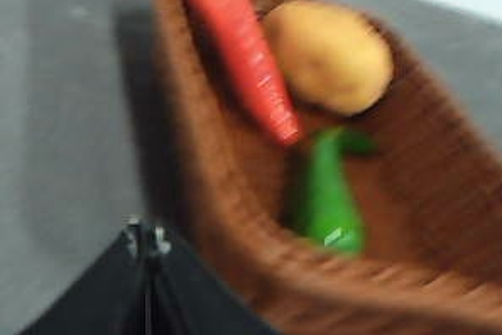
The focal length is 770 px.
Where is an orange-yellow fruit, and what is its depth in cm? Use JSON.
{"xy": [328, 58], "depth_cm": 47.7}
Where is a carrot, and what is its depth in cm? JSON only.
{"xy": [237, 32], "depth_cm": 45.8}
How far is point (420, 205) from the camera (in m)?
0.435
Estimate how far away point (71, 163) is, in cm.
38.2
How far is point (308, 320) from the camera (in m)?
0.321
